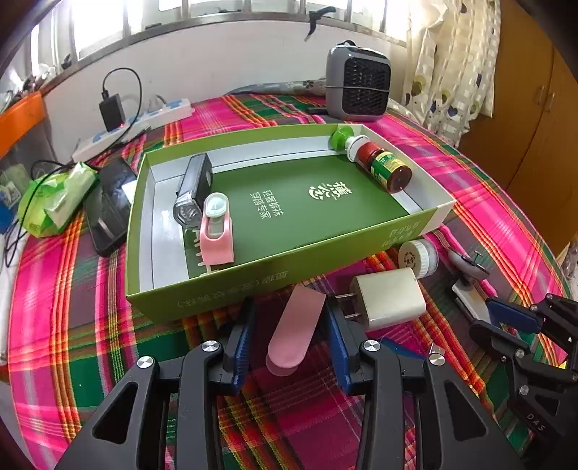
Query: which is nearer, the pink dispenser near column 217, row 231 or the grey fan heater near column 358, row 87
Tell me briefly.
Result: Should be the pink dispenser.
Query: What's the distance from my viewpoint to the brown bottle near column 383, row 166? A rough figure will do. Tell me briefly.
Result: 184 millimeters from the camera.
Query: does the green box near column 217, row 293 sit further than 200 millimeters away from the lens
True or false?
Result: False.
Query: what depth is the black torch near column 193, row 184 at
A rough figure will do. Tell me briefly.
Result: Roughly 138 millimeters from the viewpoint.
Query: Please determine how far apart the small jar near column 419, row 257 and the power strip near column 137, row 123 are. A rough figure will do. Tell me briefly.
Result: Just about 438 millimeters.
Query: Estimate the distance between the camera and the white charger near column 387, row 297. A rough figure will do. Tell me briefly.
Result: Estimated at 112 millimeters.
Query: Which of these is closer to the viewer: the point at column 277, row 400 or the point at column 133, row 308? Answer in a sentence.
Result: The point at column 277, row 400 is nearer the lens.
